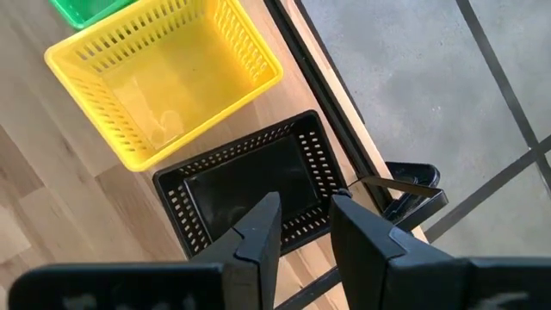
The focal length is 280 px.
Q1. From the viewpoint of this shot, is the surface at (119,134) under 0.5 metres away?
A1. yes

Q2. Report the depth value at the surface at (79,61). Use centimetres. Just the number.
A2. 23.4

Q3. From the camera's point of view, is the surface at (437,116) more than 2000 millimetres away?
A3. no

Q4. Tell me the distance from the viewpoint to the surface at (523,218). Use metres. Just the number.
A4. 1.553

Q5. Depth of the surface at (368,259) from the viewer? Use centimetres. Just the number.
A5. 7.0

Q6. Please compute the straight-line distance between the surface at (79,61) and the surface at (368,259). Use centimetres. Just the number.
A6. 27.4

